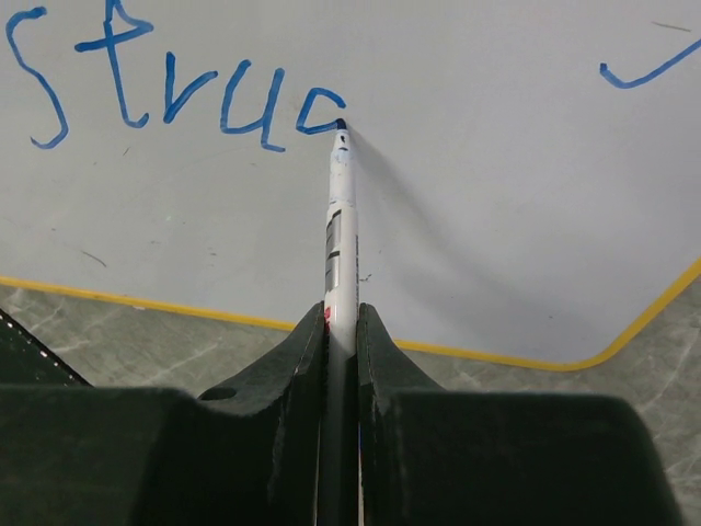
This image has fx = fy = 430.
Work out how far the spot at pixel (57, 344) is from the camera's viewpoint. (Unit: inches)
12 inches
between the spot at pixel (283, 242) and the spot at pixel (46, 319) which is further from camera
the spot at pixel (46, 319)
Is it the case that the spot at pixel (463, 321) lies farther from the camera than the spot at pixel (647, 196)?
yes
Could you work out the distance between the spot at pixel (283, 242) and the spot at pixel (463, 321)? (Unit: inches)
4 inches
